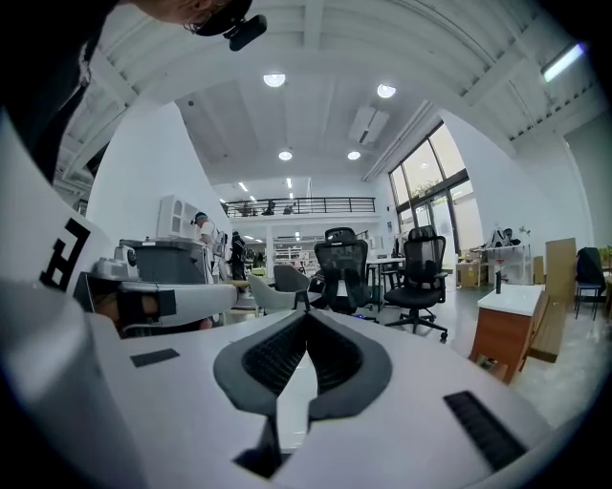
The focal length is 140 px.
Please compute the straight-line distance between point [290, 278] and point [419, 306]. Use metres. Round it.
1.2 metres or so.
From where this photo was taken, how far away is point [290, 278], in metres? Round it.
It's roughly 1.4 metres from the lens.
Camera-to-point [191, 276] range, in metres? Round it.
Looks like 0.9 metres.
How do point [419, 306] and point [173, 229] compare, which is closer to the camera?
Point [419, 306].
